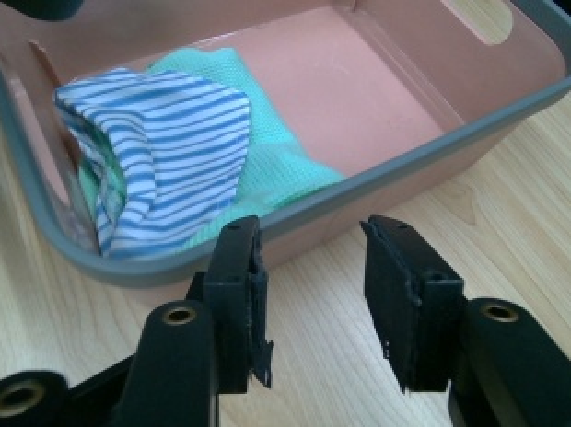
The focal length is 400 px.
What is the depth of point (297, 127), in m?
0.270
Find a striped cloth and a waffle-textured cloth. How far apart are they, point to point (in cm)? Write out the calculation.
Striped cloth: at (159, 124), depth ≈ 21.6 cm
Waffle-textured cloth: at (284, 175), depth ≈ 21.5 cm
Offset in the image plane ≈ 7.3 cm
Depth offset = 21.6 − 21.5 = 0.1 cm
Straight-line distance = √(offset in the image plane² + depth offset²) = √(7.3² + 0.1²) = 7.3 cm
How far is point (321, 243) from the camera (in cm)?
23.5
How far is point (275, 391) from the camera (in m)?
0.198
